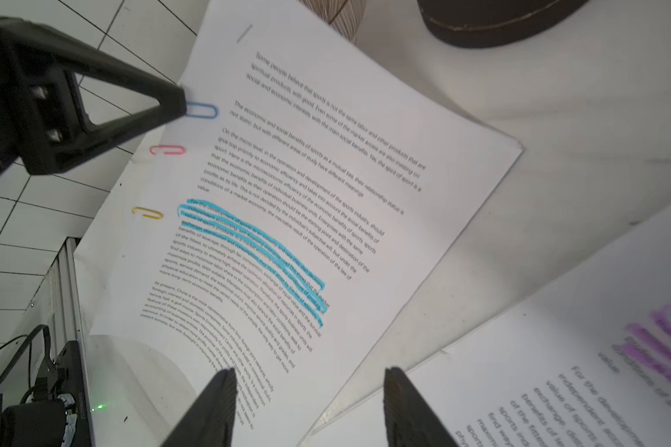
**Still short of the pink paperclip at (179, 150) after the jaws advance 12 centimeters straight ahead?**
Yes

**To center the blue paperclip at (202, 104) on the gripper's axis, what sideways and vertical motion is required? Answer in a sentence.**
Move 7.1 centimeters left and 6.2 centimeters up.

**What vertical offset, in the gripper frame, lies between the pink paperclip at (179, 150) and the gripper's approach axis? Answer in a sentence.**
You need 3.3 centimeters up.

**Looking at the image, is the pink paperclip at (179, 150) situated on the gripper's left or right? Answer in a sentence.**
Pretty sure it's left.

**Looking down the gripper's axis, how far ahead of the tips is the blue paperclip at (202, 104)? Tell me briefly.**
14.4 centimeters more.

